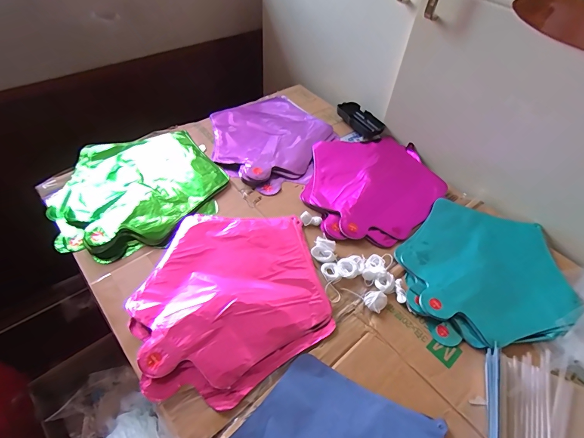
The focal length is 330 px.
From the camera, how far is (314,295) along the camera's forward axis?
43.4cm

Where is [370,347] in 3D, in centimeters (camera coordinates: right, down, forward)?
(9.6, 15.5, 40.6)

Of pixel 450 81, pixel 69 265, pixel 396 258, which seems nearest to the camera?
pixel 396 258

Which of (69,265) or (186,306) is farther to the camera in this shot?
(69,265)

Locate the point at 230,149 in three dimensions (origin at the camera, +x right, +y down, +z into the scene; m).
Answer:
(-0.114, -0.130, 0.626)

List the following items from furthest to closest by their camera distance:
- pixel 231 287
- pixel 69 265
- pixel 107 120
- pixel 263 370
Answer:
pixel 69 265 → pixel 107 120 → pixel 231 287 → pixel 263 370

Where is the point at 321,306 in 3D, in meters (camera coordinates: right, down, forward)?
(0.037, 0.111, 0.426)

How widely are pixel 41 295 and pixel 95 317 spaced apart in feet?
0.67

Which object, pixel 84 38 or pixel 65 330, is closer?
pixel 84 38

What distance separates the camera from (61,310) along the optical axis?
1286mm

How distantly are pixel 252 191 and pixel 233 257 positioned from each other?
5.49 inches

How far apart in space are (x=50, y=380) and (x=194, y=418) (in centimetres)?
65.0

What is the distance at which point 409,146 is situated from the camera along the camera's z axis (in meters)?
0.66

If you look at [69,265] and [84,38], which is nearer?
[84,38]

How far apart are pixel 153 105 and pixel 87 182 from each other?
652 mm

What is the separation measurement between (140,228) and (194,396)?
24.8 cm

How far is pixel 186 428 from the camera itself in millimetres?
350

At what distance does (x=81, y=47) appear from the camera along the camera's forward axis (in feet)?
3.00

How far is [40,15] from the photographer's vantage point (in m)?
0.79

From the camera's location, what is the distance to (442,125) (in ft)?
2.01

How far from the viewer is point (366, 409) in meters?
0.36

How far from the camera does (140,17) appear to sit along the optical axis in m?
0.88

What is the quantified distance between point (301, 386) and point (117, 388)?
25.98 inches
